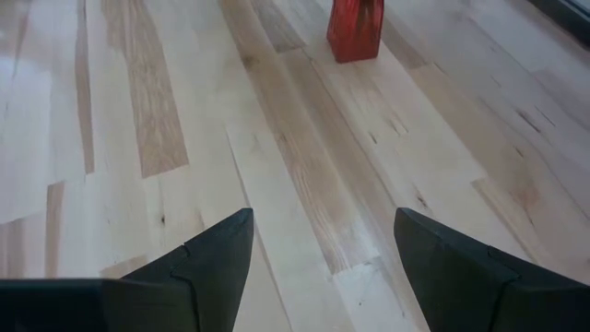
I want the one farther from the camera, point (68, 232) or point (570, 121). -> Point (570, 121) sits farther back.
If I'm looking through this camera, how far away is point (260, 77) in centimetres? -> Approximately 34.7 cm.
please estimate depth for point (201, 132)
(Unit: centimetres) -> Roughly 31.1 cm.
